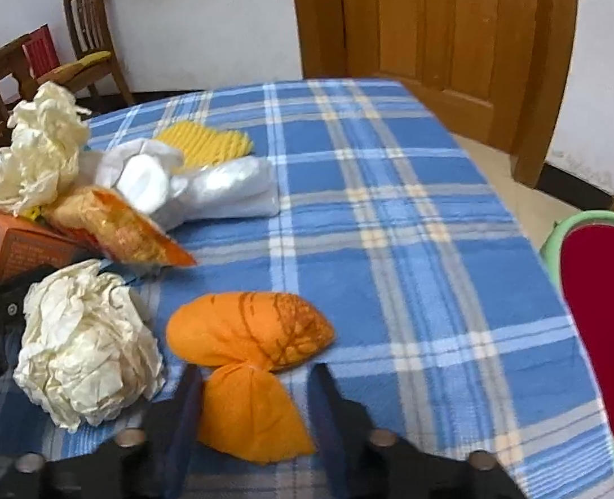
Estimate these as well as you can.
Which is the more faraway one, pixel (415,112) or pixel (461,351)?
Probably pixel (415,112).
Taking pixel (146,367) as the reference, how far behind it is pixel (282,9) in depth, in cm?
98.4 cm farther.
depth from camera for pixel (88,468)
I need it in cm.
Looks like 5.3 cm.
Can you tell me which is farther away, pixel (301,34) or pixel (380,100)?
That would be pixel (301,34).
How far is pixel (415,112) from pixel (461,351), in cm?
Straight line: 23.7 cm.
Calculate the distance from pixel (146,367) to pixel (301,34). I need it in cm.
Somewhere around 134.4 cm.
